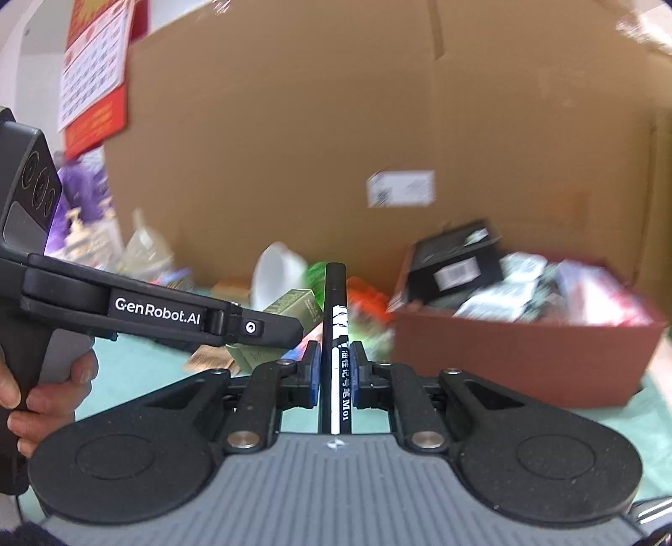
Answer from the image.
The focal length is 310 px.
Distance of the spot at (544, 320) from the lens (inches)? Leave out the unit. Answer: 8.9
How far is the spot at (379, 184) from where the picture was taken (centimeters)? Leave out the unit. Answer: 40.3
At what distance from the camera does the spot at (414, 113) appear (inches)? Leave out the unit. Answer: 13.8
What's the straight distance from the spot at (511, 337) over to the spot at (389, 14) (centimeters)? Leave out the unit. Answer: 40.6
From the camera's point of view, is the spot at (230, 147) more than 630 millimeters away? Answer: No.
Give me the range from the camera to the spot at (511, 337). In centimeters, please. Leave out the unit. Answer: 23.9
